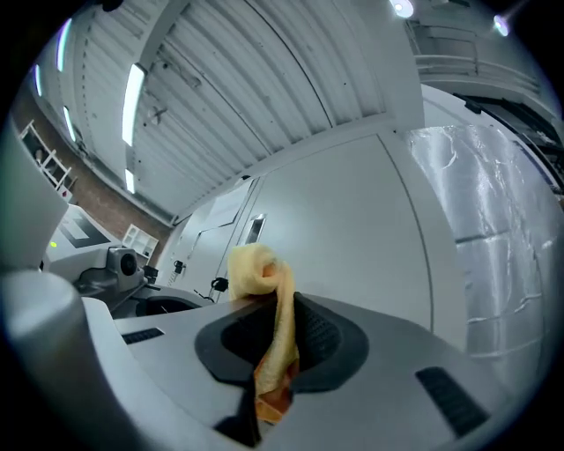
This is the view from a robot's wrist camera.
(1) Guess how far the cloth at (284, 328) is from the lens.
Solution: The range from the camera to the cloth at (284, 328) is 90 mm.
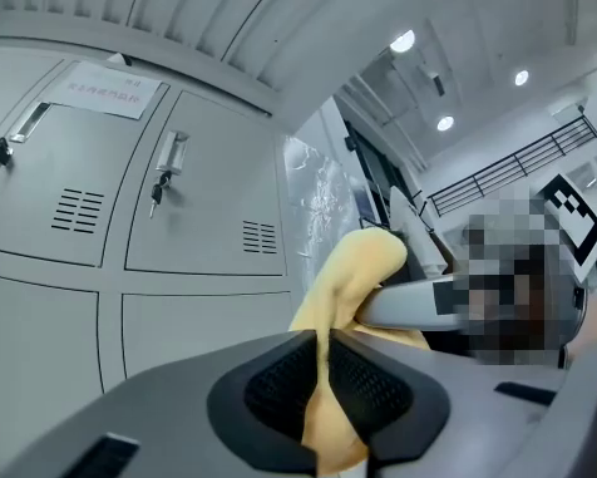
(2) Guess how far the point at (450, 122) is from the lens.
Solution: The range from the camera to the point at (450, 122) is 3945 mm.
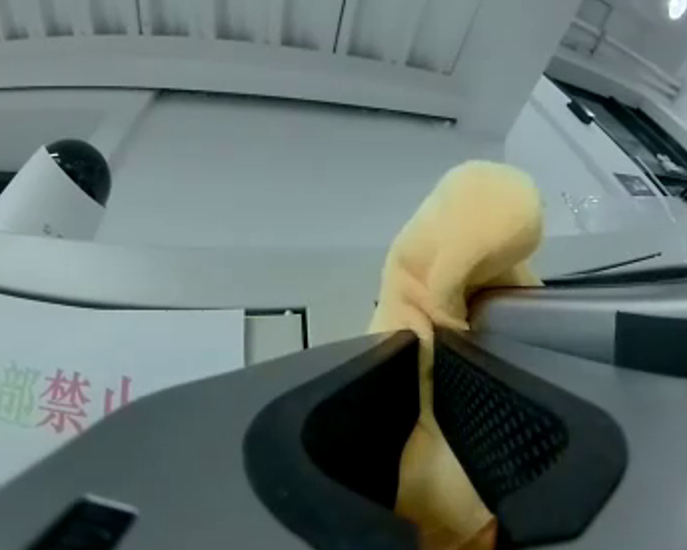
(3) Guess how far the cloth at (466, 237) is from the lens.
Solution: The range from the camera to the cloth at (466, 237) is 103 mm.
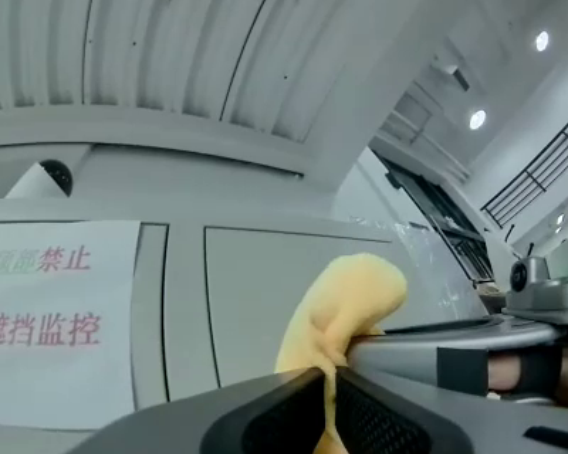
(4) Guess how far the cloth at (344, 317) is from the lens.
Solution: The range from the camera to the cloth at (344, 317) is 101 mm.
